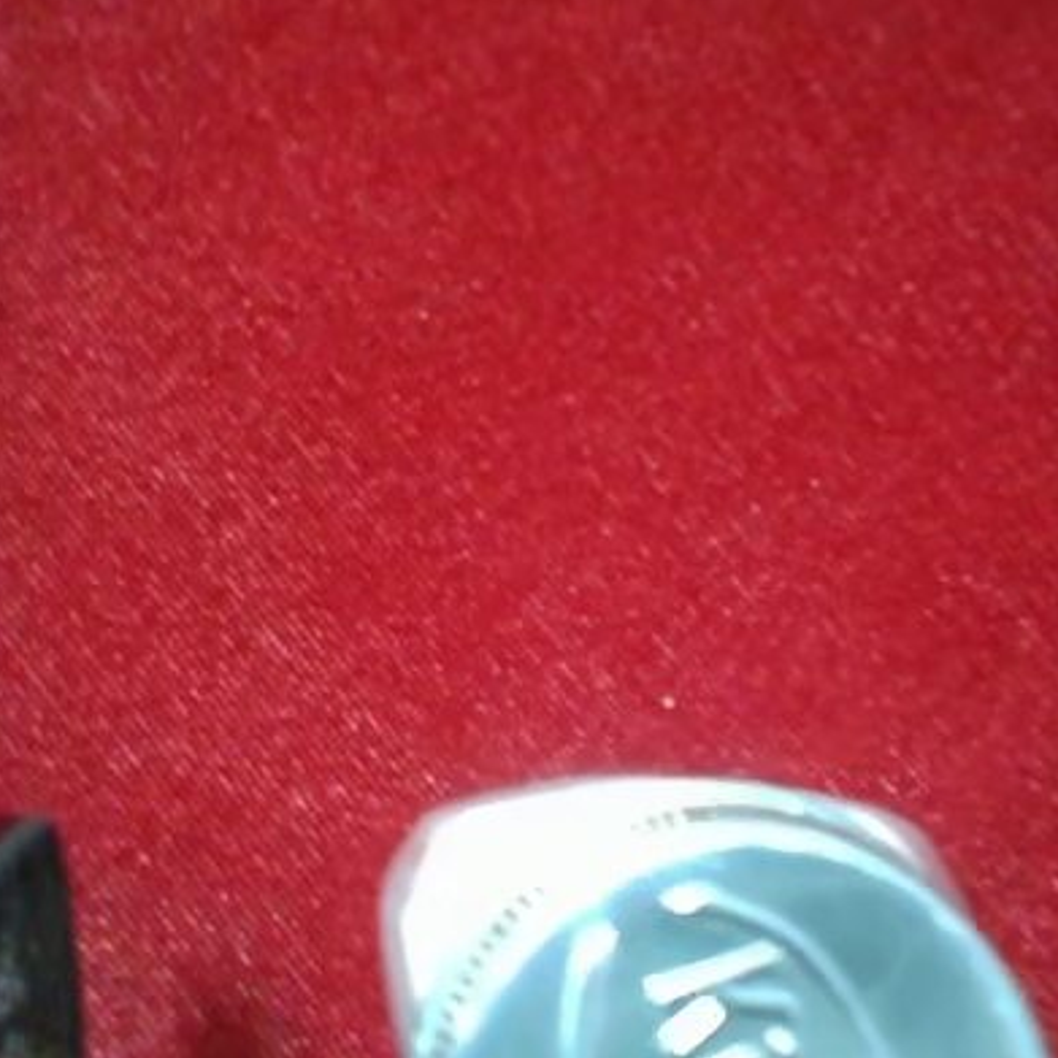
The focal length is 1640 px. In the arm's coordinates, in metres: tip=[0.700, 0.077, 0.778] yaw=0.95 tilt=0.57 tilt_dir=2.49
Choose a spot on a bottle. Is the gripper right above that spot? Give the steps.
Bottle: at (699, 970)
Where the gripper would land: (670, 912)
Offset right in the image ≈ -0.001 m
Offset up in the image ≈ 0.000 m
Image right, in the arm's axes = (cos(yaw), sin(yaw)) = (cos(0.95), sin(0.95)) = (0.582, 0.813)
Image up, in the arm's axes = (-sin(yaw), cos(yaw)) = (-0.813, 0.582)
Move = offset right × image right + offset up × image up = -0.001 × (0.582, 0.813) + 0.000 × (-0.813, 0.582) = (-0.001, -0.001) m
New position = tip + move = (0.700, 0.077) + (-0.001, -0.001) = (0.699, 0.076) m
Distance to move = √((-0.001)² + (-0.001)²) = 0.001 m
Lined up (within 0.02 m)? 0.001 < 0.02, so yes
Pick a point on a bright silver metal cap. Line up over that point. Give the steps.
Bright silver metal cap: at (767, 1040)
Where the gripper would land: (670, 912)
Offset right in the image ≈ 0.002 m
Offset up in the image ≈ -0.003 m
Image right, in the arm's axes = (cos(yaw), sin(yaw)) = (cos(0.95), sin(0.95)) = (0.582, 0.813)
Image up, in the arm's axes = (-sin(yaw), cos(yaw)) = (-0.813, 0.582)
Move = offset right × image right + offset up × image up = 0.002 × (0.582, 0.813) + (-0.003) × (-0.813, 0.582) = (0.004, 0.000) m
New position = tip + move = (0.700, 0.077) + (0.004, 0.000) = (0.704, 0.077) m
Distance to move = √(0.004² + 0.000²) = 0.004 m
Lined up already (within 0.02 m)? 0.004 < 0.02, so yes
